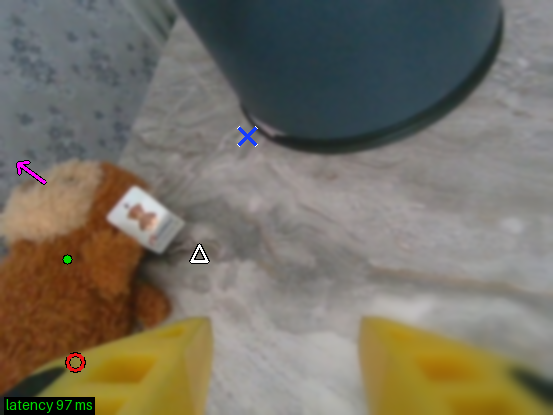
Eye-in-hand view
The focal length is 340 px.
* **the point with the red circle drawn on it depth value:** 7 centimetres
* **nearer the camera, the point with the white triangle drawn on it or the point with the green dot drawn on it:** the point with the green dot drawn on it
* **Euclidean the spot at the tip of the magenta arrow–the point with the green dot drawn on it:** 15 centimetres
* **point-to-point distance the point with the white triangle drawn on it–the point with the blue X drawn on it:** 12 centimetres
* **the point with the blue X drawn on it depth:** 32 centimetres
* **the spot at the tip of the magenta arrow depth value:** 32 centimetres
